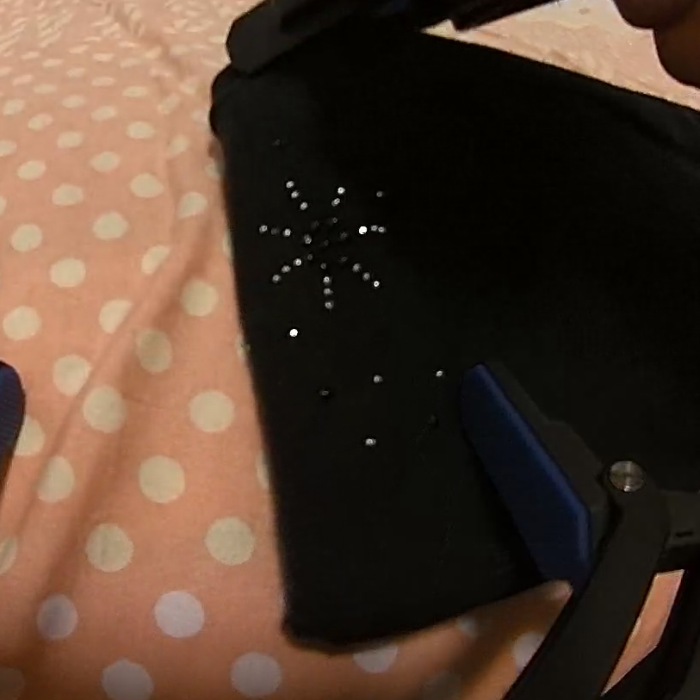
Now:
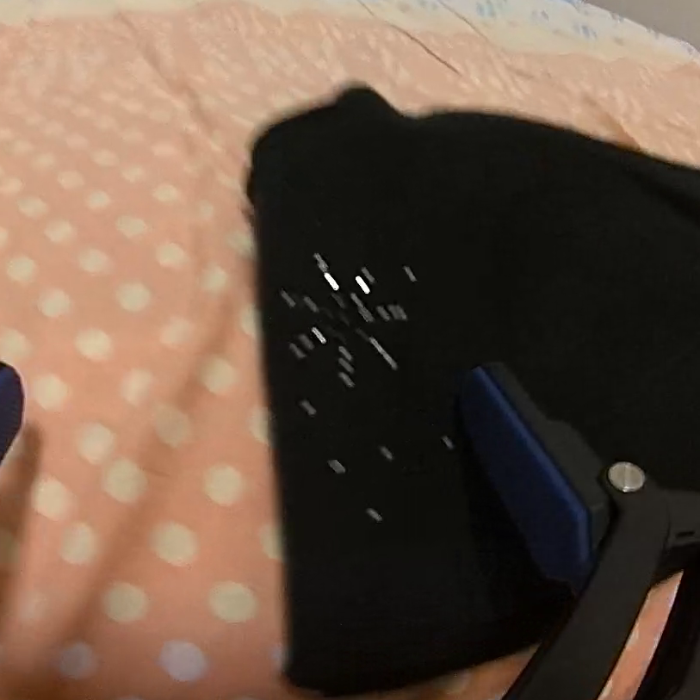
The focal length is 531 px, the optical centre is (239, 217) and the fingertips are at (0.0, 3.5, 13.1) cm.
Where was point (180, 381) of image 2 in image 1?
[159, 305]
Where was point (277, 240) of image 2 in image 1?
[248, 165]
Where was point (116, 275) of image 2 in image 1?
[90, 207]
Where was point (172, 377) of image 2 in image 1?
[151, 301]
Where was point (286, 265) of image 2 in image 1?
[265, 186]
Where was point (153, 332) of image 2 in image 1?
[130, 259]
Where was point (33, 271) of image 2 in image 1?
[3, 208]
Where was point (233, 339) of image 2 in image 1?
[213, 260]
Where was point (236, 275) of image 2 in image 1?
[213, 199]
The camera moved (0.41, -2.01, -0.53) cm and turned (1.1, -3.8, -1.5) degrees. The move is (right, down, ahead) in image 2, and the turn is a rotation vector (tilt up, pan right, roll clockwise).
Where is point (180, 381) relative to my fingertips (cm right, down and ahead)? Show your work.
In image 1: (159, 305)
Lens distortion: too large to triangulate
Estimated depth: about 14.0 cm
Right of the camera: about -1.6 cm
Down from the camera: about 4.5 cm
From the fingertips = (right, down, depth) - fingertips = (-1.6, 4.5, 14.0) - (0.0, 3.5, 13.1) = (-1.6, 1.0, 0.9) cm
Would the fingertips close on that exact spot? maybe
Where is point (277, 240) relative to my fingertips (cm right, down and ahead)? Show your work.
In image 1: (248, 165)
Lens distortion: small
Corrected for the turn = (248, 165) rotated by (-1.1, 3.8, 1.5) degrees = (285, 176)
Disparity in y = 176 - 240 = -64 px
Pixels from centre = 176 - 217 = -41 px
Depth = (focal length * move down - pixels from centre * move ahead) / disparity = (531 * (-2.01) - (-41) * (-0.53)) / (-64) = (-1067.31 - 21.73) / (-64) = -1089.04 / (-64) = 17.0 cm
Right of the camera = (x - centre x) * depth / focal length = (277 - 239) * 17.0 / 531 = 1.2 cm
Down from the camera = (y - centre y) * depth / focal length = (240 - 217) * 17.0 / 531 = 0.7 cm
From the fingertips = (right, down, depth) - fingertips = (1.2, 0.7, 17.0) - (0.0, 3.5, 13.1) = (1.2, -2.8, 3.9) cm
Would the fingertips close on that exact spot? no
